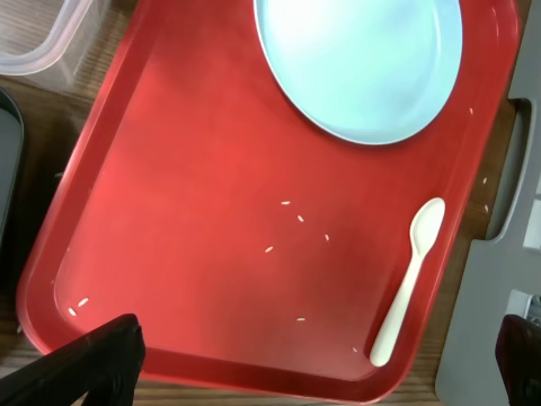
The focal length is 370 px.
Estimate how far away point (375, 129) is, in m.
0.304
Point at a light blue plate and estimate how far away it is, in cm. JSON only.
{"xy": [363, 54], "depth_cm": 29.6}
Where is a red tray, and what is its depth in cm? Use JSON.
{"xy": [201, 151], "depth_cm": 24.8}
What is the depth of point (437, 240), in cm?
34.3
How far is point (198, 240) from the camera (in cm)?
25.2
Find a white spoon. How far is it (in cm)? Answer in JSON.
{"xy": [428, 218], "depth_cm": 33.1}
